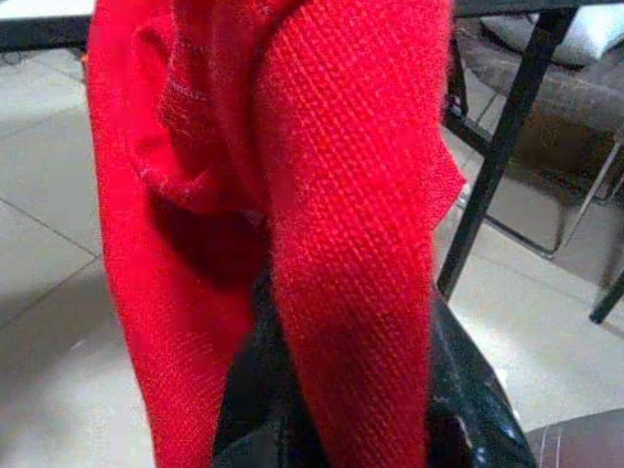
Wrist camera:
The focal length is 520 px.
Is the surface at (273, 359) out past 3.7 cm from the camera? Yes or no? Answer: Yes
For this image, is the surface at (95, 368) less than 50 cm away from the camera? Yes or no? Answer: No
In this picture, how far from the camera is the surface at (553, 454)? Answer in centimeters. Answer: 34.0
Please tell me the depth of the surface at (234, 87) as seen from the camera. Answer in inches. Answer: 2.5
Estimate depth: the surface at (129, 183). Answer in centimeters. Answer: 11.3
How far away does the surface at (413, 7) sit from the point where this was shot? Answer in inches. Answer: 2.1
